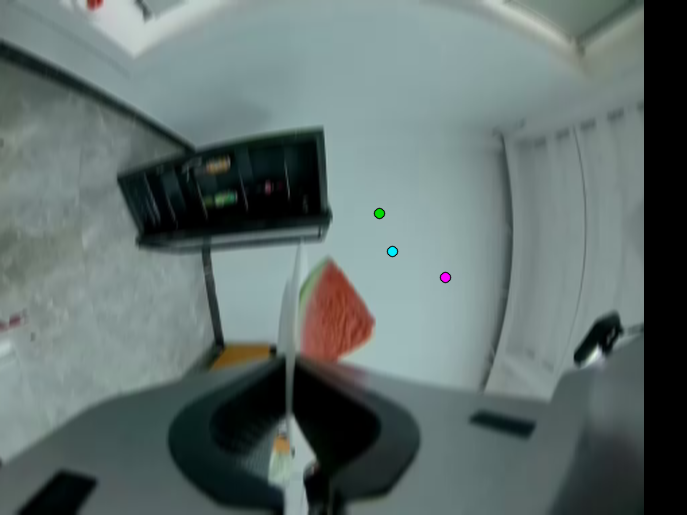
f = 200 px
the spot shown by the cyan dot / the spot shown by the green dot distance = 0.28 m
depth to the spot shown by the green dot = 1.40 m
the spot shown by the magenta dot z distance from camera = 1.47 m
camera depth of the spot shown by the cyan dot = 1.44 m
